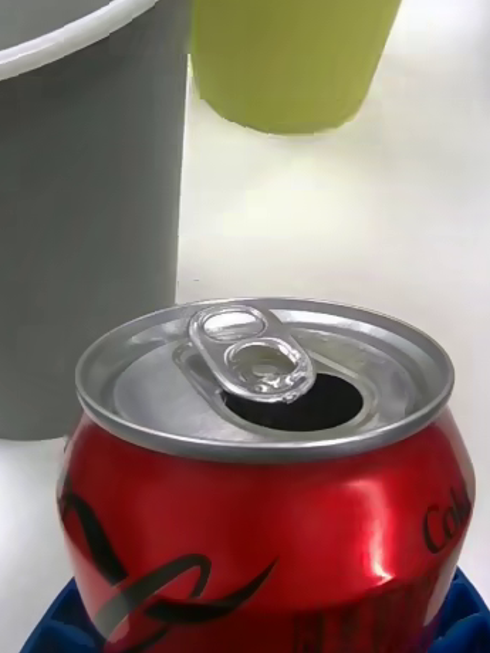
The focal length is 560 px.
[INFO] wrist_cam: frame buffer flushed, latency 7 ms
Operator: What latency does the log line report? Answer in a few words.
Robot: 7 ms
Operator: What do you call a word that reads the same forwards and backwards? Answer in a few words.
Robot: A palindrome
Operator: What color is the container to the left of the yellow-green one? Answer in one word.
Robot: Gray
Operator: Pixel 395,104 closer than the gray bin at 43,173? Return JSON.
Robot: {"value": false}
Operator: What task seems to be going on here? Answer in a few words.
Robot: Probably putting a can in a bin
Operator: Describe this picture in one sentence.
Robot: An opened red drink can is seen up close, with a gray container and a yellow-green container behind it on a white surface.
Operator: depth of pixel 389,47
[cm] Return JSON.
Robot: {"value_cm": 56}
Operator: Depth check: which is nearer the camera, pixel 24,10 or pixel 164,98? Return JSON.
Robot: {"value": "pixel 164,98"}
